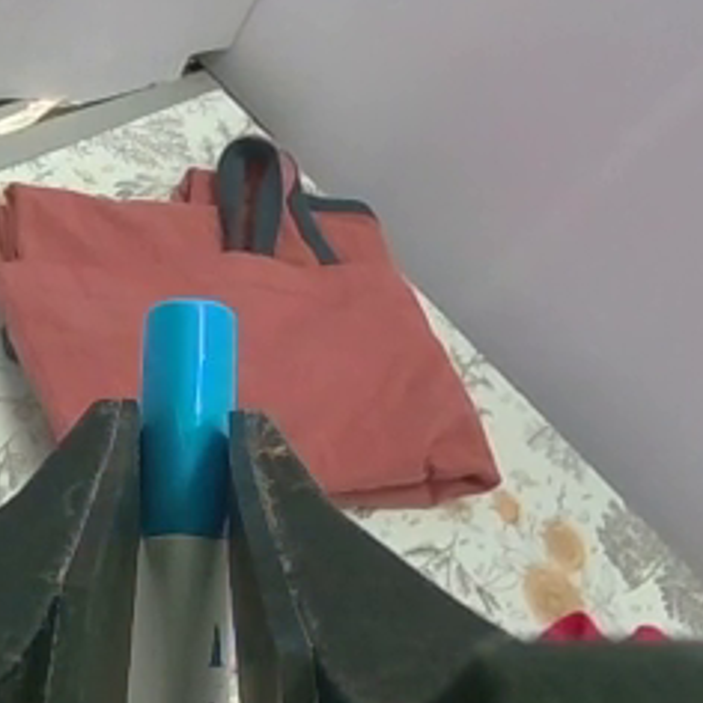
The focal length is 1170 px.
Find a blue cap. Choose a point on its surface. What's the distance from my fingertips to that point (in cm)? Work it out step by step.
Where the fingertips would meet: at (180, 435), depth ~ 14.9 cm
Blue cap: at (192, 335), depth ~ 15.0 cm
Forward = object depth - fingertip depth = 15.0 - 14.9 = 0.1 cm
Right of the fingertips ~ 0.1 cm
Down from the fingertips ~ -1.3 cm
Straight-line distance = sqrt(forward**2 + right**2 + down**2) = sqrt(0.1**2 + 0.1**2 + (-1.3)**2) = 1.3 cm
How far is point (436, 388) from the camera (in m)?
0.62
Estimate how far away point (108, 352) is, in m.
0.53
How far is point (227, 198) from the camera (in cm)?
64.9
